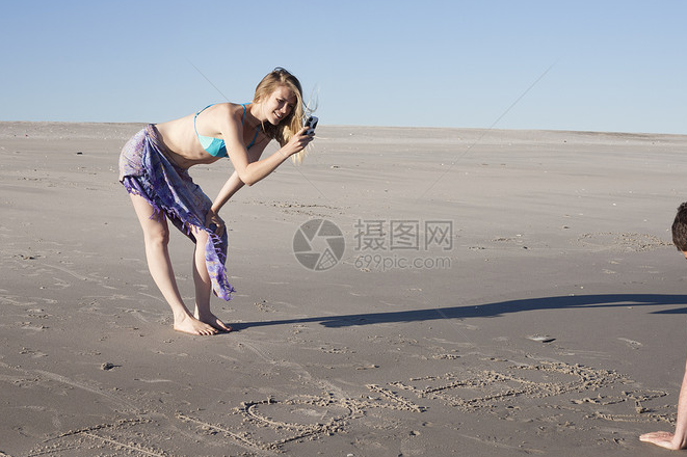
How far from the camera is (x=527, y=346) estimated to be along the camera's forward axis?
15.5 ft

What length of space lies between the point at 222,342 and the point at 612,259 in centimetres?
443

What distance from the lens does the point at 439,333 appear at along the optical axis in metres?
5.01

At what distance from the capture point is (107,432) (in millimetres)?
3308

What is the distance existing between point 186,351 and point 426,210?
6571mm

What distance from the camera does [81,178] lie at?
1310cm

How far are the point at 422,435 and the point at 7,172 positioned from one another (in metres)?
11.6

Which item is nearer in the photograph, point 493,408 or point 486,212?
point 493,408

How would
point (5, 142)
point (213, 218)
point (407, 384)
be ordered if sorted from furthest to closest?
1. point (5, 142)
2. point (213, 218)
3. point (407, 384)

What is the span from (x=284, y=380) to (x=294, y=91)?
170 centimetres

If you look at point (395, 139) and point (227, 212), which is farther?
point (395, 139)

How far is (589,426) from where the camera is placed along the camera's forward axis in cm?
341

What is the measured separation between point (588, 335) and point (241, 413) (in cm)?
244

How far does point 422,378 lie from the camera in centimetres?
411

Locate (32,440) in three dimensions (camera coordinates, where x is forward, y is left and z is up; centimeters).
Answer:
(320, 123, -84)

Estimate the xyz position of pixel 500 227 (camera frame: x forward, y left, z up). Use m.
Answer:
(9.37, -1.85, 0.01)

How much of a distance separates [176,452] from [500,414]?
144 cm

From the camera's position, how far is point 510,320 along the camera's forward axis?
210 inches

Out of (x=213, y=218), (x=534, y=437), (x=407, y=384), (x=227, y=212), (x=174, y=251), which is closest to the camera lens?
(x=534, y=437)

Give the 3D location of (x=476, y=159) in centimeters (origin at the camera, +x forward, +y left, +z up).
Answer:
(2049, -343, 178)

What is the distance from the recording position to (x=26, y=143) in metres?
22.0

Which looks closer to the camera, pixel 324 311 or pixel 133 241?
pixel 324 311

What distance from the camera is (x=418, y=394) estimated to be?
3.86m
